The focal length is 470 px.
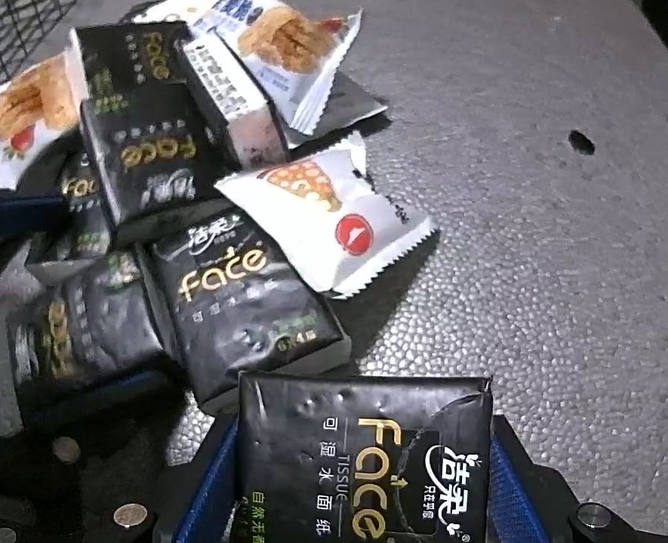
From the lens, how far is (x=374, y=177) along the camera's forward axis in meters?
0.183

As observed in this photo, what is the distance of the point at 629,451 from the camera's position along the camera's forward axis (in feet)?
0.397

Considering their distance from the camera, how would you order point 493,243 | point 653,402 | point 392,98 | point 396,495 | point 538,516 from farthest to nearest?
point 392,98
point 493,243
point 653,402
point 396,495
point 538,516

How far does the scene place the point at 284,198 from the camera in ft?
0.470

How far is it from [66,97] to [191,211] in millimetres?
98

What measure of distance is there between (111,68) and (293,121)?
8.6cm

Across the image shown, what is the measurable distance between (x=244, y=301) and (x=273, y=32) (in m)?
0.116

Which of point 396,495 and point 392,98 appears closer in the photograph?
point 396,495

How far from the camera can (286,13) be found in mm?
177

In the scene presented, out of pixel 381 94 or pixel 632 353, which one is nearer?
pixel 632 353

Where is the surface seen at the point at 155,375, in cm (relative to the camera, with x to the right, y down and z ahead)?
(-5.5, 3.1, 13.2)

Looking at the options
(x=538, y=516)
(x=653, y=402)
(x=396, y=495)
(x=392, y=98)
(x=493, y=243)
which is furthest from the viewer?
(x=392, y=98)

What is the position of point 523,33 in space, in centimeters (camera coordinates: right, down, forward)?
(10.8, -14.2, 23.1)

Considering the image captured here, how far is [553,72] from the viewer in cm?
21.2

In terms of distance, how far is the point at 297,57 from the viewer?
172mm

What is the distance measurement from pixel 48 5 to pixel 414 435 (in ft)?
1.603

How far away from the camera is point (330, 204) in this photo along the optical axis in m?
0.142

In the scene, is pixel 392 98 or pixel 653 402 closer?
pixel 653 402

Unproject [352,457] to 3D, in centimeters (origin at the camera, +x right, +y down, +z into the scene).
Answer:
(0.4, 4.1, 9.8)

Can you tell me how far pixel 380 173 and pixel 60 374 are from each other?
0.461 ft

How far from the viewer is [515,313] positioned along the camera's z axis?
0.149m

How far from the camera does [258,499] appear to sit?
0.326ft

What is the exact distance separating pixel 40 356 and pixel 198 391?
0.204 ft
